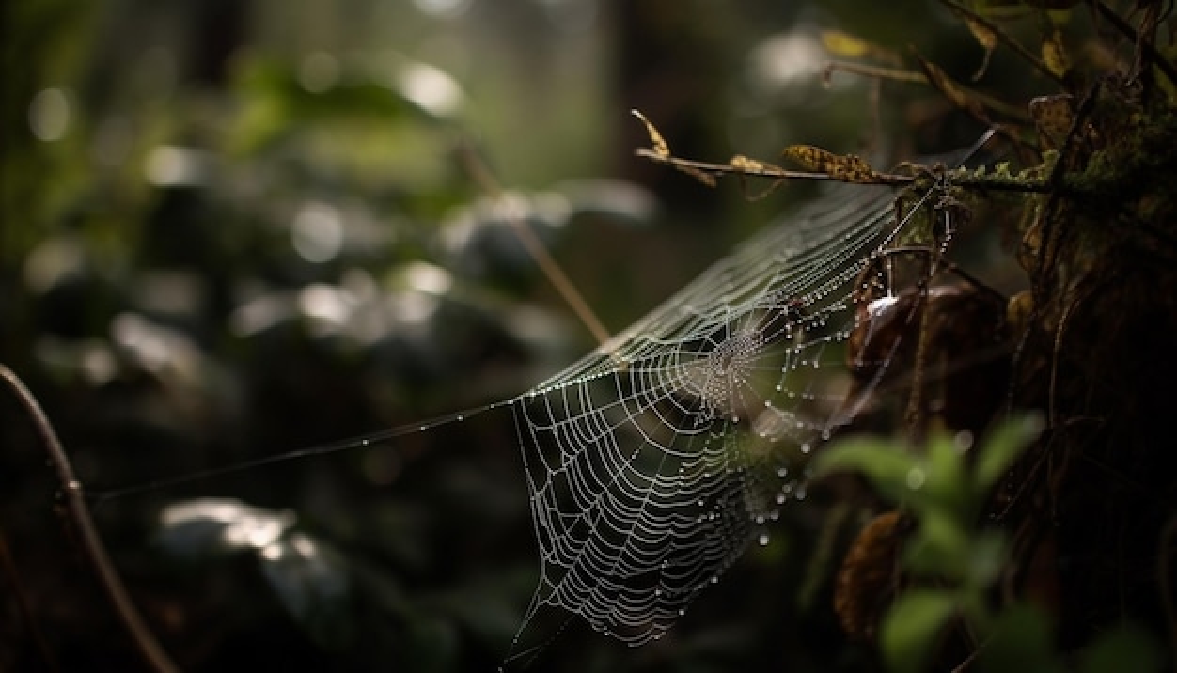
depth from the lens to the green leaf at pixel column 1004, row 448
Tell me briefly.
About 23.6 inches.
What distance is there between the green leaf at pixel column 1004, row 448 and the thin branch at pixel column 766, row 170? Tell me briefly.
10.4 inches
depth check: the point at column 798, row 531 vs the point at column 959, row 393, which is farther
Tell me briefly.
the point at column 798, row 531
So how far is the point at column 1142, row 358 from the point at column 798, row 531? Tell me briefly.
approx 13.9 inches
